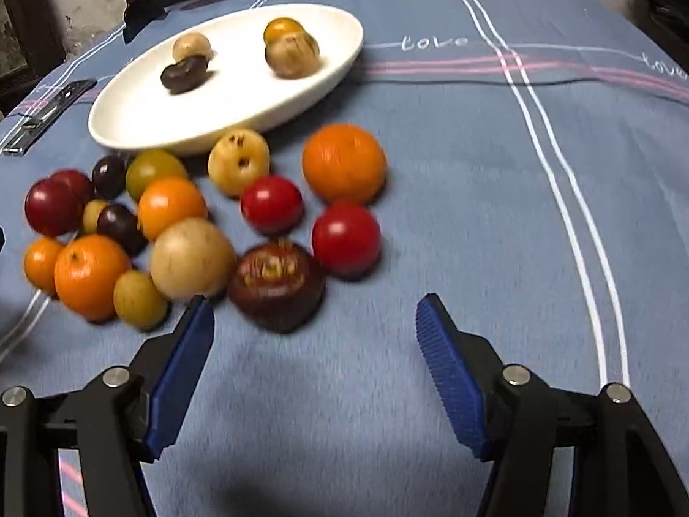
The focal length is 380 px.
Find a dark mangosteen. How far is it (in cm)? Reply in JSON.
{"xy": [275, 286], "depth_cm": 15.0}
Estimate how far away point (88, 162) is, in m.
0.287
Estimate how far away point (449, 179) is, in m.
0.199
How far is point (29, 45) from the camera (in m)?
1.174
